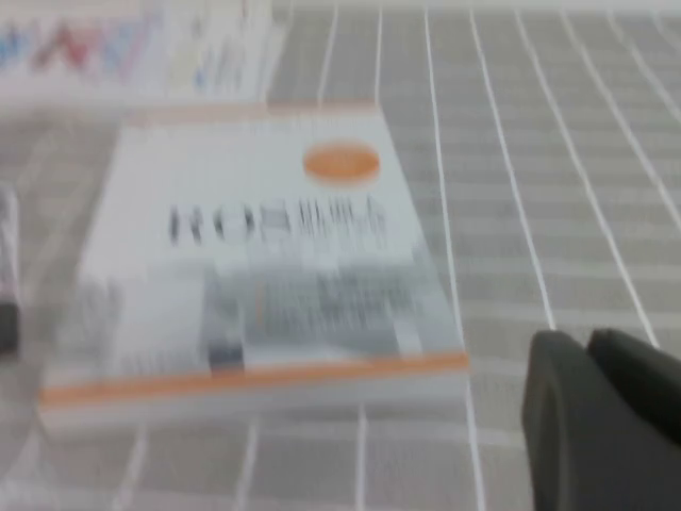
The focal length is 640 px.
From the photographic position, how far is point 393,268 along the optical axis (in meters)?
0.334

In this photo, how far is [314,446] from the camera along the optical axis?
276 mm

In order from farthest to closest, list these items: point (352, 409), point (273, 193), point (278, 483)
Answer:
point (273, 193)
point (352, 409)
point (278, 483)

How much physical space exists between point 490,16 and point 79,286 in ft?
1.737

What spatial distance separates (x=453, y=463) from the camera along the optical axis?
26.7cm

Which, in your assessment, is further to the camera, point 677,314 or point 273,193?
point 273,193

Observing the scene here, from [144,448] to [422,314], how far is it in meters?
0.139

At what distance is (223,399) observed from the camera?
0.922 ft

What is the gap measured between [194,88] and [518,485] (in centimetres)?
39.9

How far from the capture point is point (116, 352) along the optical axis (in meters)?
0.293

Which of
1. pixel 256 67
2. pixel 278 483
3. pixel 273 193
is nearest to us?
pixel 278 483

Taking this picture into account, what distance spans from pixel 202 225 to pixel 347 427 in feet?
0.493

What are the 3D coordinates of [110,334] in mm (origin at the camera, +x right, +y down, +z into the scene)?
(-104, 34, 302)

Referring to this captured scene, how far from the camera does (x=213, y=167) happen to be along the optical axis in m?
0.417

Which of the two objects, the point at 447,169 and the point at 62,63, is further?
the point at 62,63

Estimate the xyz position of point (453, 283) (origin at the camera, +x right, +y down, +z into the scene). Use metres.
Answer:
(0.067, 0.012, 0.354)

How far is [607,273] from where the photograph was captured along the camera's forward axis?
359 millimetres

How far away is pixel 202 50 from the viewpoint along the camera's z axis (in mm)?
583

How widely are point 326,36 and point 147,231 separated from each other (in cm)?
35.9

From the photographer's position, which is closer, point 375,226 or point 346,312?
point 346,312

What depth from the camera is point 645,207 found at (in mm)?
407

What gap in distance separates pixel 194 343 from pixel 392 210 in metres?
0.143

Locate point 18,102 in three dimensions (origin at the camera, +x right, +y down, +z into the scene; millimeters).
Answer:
(-250, -128, 517)
